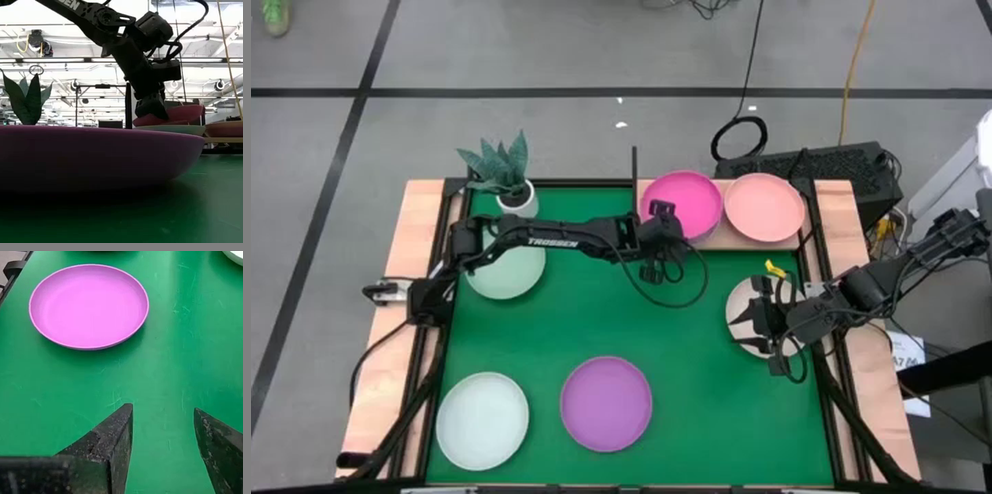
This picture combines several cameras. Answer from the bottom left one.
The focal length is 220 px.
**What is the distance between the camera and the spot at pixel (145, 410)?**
29.3 cm

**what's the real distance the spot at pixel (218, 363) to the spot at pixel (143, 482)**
20.4 cm

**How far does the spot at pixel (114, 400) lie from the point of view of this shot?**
30.1 cm

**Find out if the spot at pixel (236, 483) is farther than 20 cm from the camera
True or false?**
false

